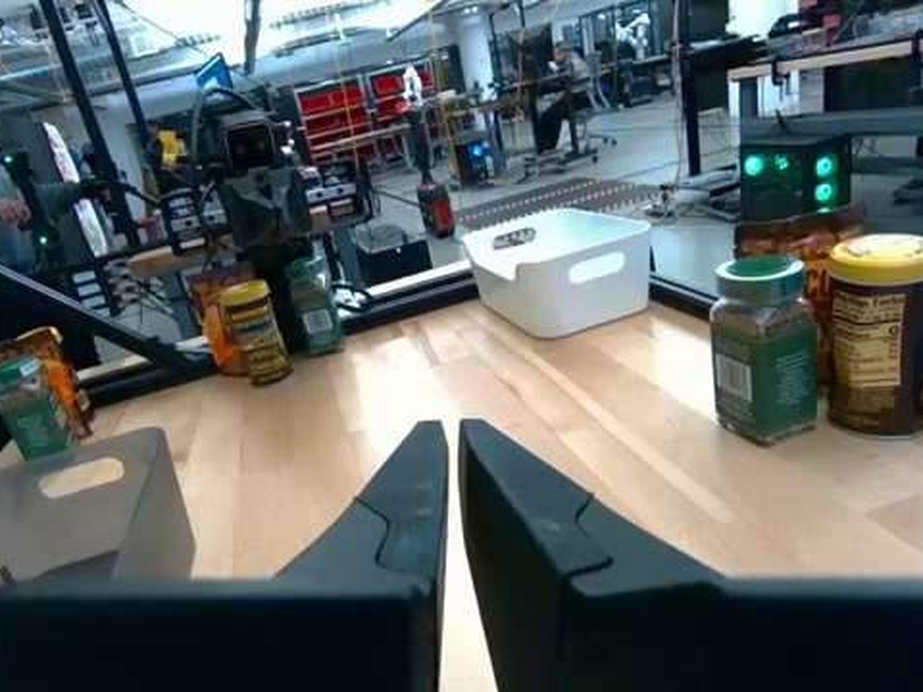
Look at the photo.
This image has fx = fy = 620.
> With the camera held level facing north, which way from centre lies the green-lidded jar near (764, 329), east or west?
East.
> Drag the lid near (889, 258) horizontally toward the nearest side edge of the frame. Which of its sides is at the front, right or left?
Right.
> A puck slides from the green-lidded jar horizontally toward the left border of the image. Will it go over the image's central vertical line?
Yes.
